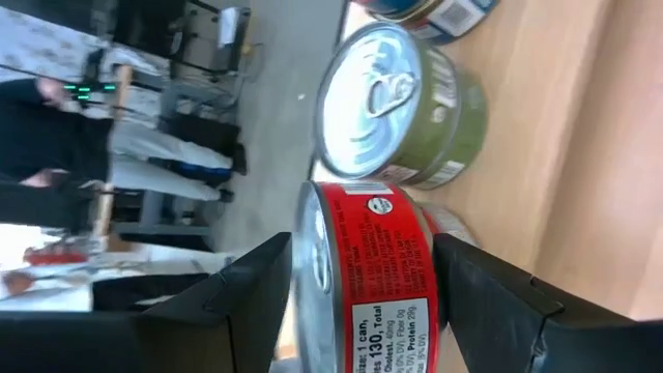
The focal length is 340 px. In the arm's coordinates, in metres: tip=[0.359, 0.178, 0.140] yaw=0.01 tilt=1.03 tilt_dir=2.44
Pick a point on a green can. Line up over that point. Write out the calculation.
Green can: pixel (401, 104)
Going straight down, the gripper lands at: (546, 257)
Gap right in the picture ~ -0.012 m
Gap up in the picture ~ 0.069 m
Picture right, in the arm's axes = (cos(yaw), sin(yaw)) = (cos(0.01), sin(0.01)) = (1.000, 0.010)
Picture up, in the arm's axes = (-sin(yaw), cos(yaw)) = (-0.010, 1.000)
Move = gap right * picture right + gap up * picture up = -0.012 * (1.000, 0.010) + 0.069 * (-0.010, 1.000) = (-0.013, 0.069) m
Goal = tip + move = (0.359, 0.178) + (-0.013, 0.069) = (0.346, 0.247) m
Distance to move = sqrt((-0.013)**2 + 0.069**2) = 0.070 m
Lined up to begin with (within 0.02 m)? 0.070 >= 0.02, so no
